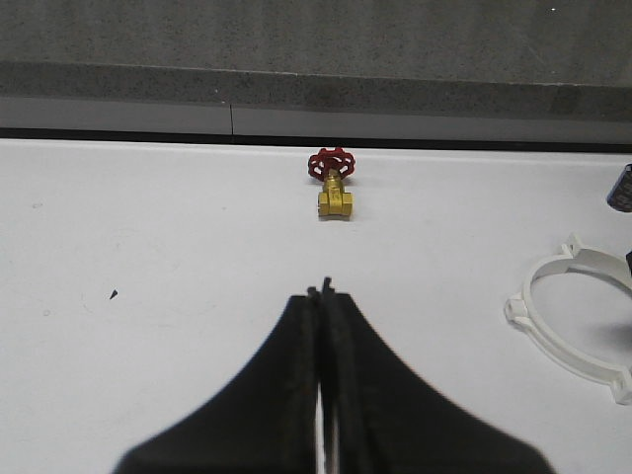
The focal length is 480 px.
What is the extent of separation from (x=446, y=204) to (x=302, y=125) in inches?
7.72

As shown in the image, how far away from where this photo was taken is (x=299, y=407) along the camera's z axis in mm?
72

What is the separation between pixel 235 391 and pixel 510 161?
1.939ft

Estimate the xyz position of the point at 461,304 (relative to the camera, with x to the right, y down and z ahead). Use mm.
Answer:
(128, 79, 430)

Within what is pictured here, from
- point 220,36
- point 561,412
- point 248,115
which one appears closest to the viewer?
point 561,412

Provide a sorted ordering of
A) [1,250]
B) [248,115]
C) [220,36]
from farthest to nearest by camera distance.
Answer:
1. [248,115]
2. [220,36]
3. [1,250]

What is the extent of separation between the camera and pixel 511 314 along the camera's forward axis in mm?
416

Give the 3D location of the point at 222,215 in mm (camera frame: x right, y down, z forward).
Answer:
(-97, 1, 499)

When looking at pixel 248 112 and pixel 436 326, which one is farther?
pixel 248 112

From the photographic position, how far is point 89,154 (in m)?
0.562

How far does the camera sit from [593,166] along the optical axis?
1.990 feet

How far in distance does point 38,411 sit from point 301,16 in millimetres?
449

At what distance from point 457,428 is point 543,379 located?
363 mm

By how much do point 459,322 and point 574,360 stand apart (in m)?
0.088

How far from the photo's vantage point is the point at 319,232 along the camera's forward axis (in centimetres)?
48.9

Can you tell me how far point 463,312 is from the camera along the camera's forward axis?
42.4 cm

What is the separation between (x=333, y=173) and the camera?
0.524 meters

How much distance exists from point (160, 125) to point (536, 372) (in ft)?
1.547

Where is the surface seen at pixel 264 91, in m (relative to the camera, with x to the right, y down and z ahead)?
(-0.060, -0.141, 0.552)

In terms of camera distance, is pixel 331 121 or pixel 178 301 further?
pixel 331 121

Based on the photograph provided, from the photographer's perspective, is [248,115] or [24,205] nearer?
[24,205]

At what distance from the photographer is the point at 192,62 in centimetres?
53.4

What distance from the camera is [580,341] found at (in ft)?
1.338
